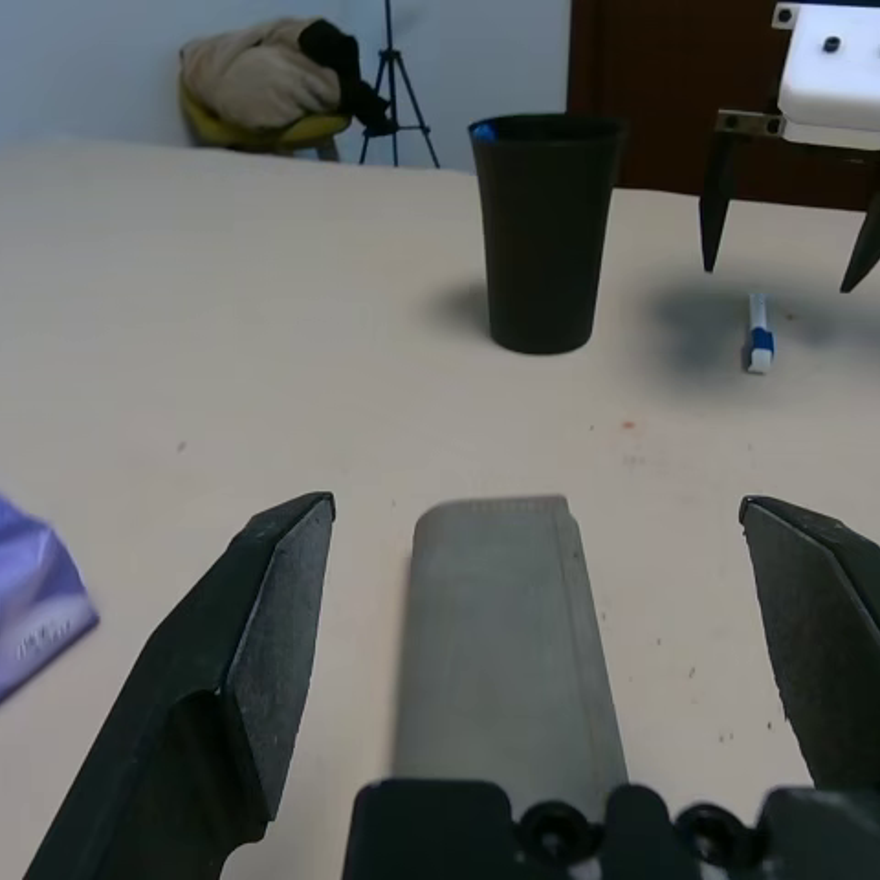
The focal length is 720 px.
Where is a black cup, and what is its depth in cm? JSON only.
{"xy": [549, 169], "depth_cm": 33.6}
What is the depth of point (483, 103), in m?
2.222
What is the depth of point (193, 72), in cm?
152.1
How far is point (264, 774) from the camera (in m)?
0.085
